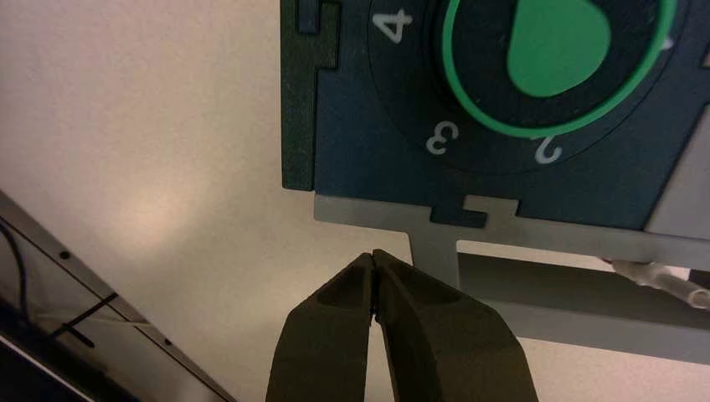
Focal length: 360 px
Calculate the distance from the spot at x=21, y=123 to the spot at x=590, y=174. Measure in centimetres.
27.9 centimetres
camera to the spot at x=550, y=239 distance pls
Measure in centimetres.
9.8 centimetres
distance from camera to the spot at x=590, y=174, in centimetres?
8.9 centimetres
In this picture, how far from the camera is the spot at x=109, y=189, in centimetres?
21.5 centimetres
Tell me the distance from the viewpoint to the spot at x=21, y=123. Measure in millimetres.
204 millimetres
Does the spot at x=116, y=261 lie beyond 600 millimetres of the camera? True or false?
false
